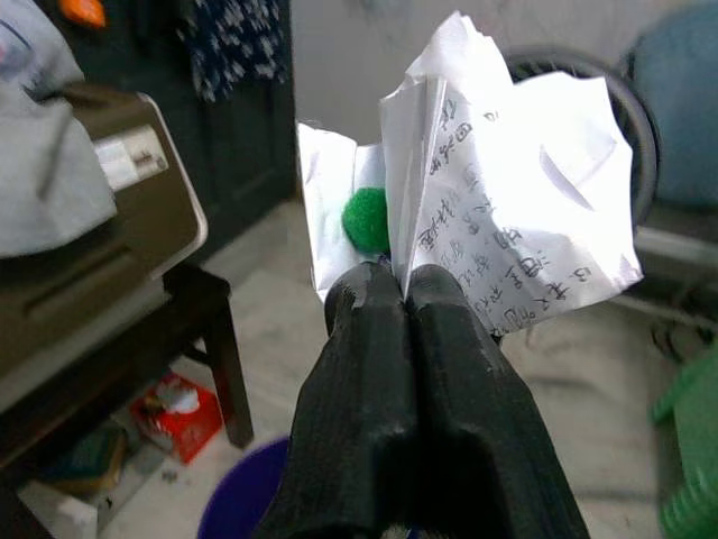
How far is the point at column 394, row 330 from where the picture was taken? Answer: 67 mm
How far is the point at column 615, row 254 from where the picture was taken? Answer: 108 mm
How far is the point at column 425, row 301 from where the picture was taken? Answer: 78 mm
